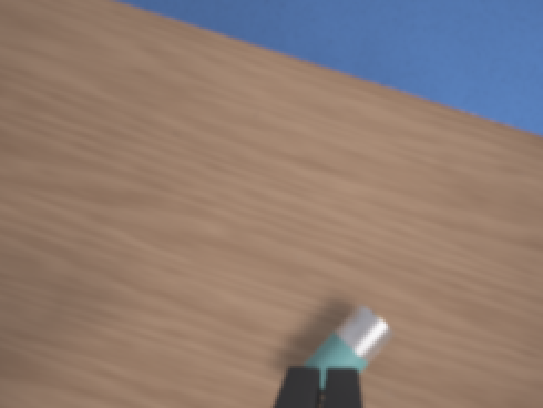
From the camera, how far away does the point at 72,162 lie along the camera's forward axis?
301 millimetres

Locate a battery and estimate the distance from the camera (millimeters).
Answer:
(353,342), 208 millimeters

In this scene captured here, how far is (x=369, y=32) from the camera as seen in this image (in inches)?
43.35

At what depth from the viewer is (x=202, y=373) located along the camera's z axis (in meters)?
0.24

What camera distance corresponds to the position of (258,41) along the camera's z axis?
114.7cm

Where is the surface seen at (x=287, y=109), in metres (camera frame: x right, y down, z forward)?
(0.014, -0.056, 0.286)

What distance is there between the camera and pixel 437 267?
23.5 cm

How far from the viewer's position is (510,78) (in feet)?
3.26

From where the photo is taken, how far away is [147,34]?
320 millimetres

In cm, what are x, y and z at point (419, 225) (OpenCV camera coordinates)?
(9.1, 1.3, 24.6)

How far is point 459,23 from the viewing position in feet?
3.49
